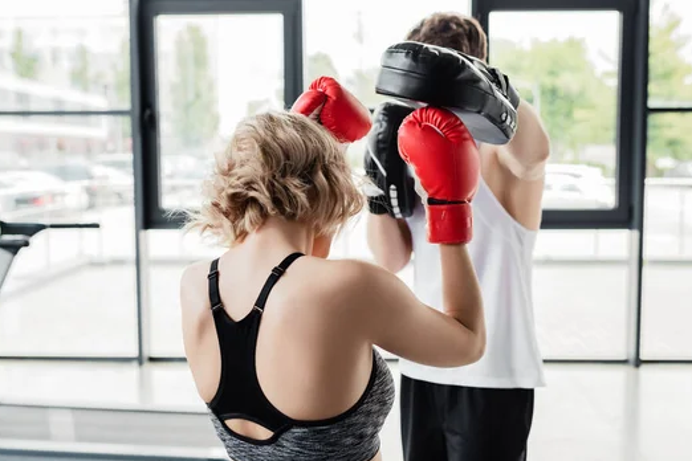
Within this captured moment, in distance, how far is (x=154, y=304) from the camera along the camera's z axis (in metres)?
5.20

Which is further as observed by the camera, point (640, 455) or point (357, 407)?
point (640, 455)

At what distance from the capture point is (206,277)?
1112 mm

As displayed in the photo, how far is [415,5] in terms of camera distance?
4314 mm

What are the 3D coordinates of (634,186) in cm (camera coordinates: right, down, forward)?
(174, -27, 435)

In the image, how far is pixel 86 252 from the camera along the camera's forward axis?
4.71 m

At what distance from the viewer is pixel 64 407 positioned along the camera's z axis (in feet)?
10.6

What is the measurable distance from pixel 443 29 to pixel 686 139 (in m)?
3.41

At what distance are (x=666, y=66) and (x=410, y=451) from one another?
352cm

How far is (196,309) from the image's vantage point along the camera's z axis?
1.09 meters

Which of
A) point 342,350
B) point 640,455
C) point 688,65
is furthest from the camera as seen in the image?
point 688,65

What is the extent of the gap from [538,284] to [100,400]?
2.85 m

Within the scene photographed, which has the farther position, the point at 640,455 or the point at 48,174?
the point at 48,174

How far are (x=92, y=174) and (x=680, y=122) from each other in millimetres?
3654

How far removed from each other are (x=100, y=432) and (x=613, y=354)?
10.2ft

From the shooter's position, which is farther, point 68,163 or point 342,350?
point 68,163

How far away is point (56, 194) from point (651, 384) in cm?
376

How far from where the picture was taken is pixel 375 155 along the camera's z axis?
162cm

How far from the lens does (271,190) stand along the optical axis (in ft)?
3.45

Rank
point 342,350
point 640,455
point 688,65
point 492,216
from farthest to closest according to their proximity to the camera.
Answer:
1. point 688,65
2. point 640,455
3. point 492,216
4. point 342,350

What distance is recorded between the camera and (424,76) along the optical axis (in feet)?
3.70

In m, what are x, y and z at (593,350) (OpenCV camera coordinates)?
(1.55, 0.75, 4.53)

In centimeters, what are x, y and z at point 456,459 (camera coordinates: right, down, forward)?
(23, 48, 152)
